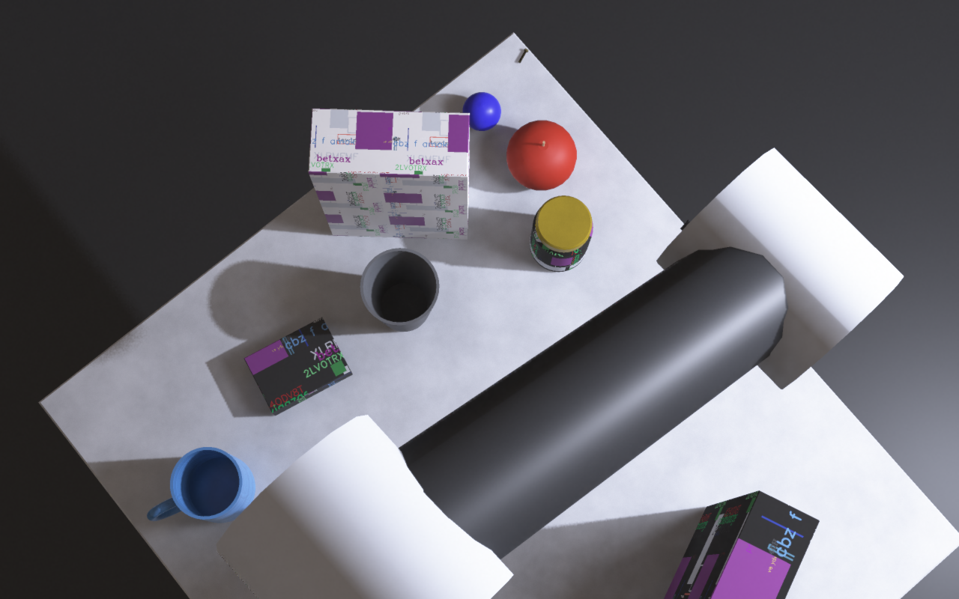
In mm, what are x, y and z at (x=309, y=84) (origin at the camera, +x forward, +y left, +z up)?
(2302, 291, 369)

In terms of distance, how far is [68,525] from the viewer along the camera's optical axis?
214.6 centimetres

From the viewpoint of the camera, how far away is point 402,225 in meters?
1.424

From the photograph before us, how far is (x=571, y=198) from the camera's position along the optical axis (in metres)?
1.384

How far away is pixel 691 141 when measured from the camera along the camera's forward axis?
7.505 feet

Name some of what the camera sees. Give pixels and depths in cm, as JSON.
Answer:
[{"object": "box", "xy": [298, 366], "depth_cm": 141.7}, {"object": "jar", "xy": [561, 233], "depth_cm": 137.6}]

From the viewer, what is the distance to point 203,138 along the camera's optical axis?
7.480 feet

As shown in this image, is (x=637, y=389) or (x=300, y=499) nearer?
(x=300, y=499)

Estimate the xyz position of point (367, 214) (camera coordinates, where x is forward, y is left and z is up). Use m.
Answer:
(1.384, 0.115, 0.088)

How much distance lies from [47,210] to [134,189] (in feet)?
0.486

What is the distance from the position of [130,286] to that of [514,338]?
991 millimetres

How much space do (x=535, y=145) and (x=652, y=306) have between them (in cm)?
66.8

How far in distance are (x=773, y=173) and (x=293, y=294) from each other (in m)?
0.744

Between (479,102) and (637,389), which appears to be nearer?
(637,389)

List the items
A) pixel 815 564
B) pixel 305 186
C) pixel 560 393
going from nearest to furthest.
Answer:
pixel 560 393 < pixel 815 564 < pixel 305 186

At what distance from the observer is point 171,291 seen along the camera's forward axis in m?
2.225

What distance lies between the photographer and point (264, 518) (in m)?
0.657

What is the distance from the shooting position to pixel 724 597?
114.2cm
